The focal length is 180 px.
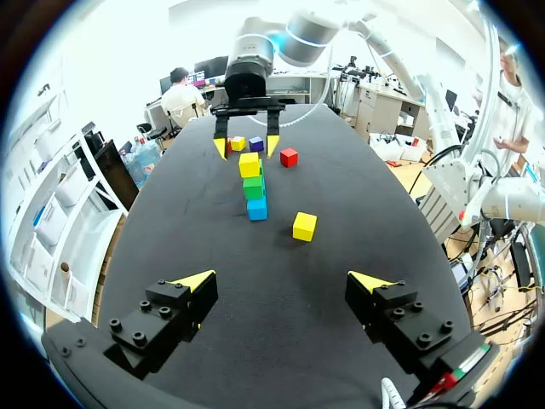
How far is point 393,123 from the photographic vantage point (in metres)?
1.690

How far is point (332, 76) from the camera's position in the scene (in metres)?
2.020

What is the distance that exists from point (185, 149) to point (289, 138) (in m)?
0.348

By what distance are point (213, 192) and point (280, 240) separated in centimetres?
18.6

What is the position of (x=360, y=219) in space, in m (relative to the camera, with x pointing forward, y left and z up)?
(0.305, -0.146, -0.020)

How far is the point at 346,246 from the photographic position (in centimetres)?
26.9

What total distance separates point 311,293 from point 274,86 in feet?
9.969

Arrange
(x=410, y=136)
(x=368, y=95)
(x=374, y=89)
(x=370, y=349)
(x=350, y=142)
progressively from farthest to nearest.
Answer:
(x=410, y=136) → (x=368, y=95) → (x=374, y=89) → (x=350, y=142) → (x=370, y=349)

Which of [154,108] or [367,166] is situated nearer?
[367,166]

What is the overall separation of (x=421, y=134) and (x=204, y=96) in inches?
126.10

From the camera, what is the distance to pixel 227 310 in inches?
8.18

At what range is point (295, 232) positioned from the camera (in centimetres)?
27.3

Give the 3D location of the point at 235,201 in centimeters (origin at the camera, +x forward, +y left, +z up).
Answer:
(34.5, 8.9, 1.4)

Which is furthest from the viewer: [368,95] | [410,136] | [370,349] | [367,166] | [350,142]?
[410,136]

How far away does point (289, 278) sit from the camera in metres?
0.240

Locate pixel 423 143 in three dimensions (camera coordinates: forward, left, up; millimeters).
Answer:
(1649, -1836, 834)

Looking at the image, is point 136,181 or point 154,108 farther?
point 154,108

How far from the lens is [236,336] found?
0.183 metres

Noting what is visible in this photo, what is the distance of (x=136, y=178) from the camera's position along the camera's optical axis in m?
1.620

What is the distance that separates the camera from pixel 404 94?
1779 millimetres

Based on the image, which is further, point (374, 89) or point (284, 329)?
point (374, 89)

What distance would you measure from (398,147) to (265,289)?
2.156 metres

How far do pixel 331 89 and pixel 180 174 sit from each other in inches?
111.41
